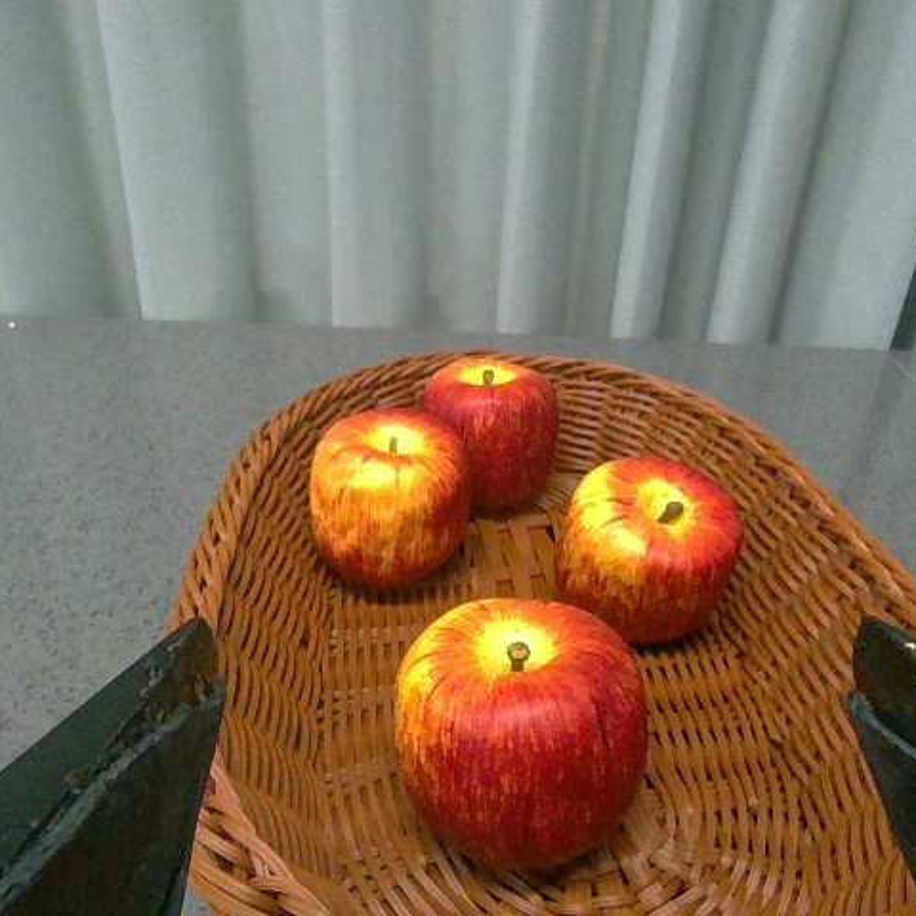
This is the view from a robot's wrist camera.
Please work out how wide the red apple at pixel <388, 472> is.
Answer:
about 6.4 centimetres
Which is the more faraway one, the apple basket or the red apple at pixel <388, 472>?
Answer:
the red apple
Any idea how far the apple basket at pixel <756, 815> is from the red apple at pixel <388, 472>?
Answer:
about 17.1 centimetres
